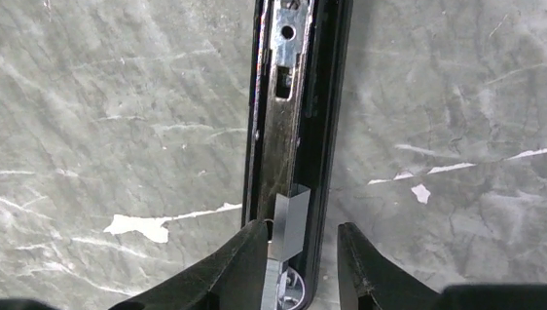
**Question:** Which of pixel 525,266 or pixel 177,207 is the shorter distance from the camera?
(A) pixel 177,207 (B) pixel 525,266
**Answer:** B

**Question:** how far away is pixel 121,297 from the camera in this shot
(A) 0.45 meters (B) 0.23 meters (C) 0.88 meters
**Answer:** B

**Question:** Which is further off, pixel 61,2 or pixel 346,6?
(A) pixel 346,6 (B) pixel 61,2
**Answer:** B

